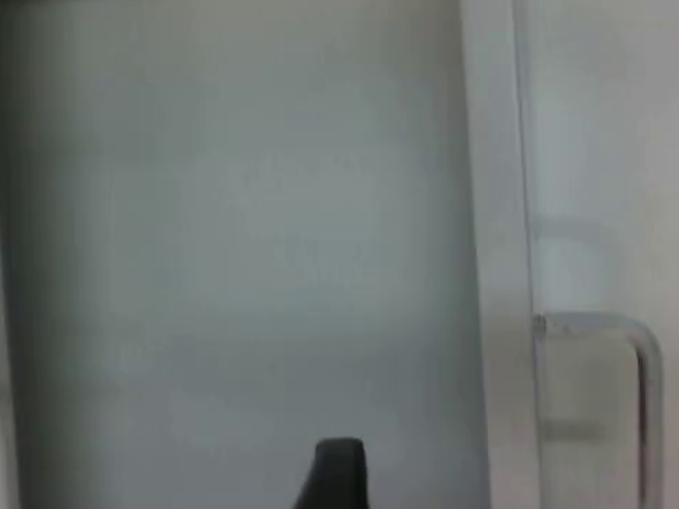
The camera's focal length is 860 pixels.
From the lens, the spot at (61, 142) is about 32.1cm away.
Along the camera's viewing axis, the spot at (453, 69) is 27.5cm out.
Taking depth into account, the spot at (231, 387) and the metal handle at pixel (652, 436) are 14.0cm apart.
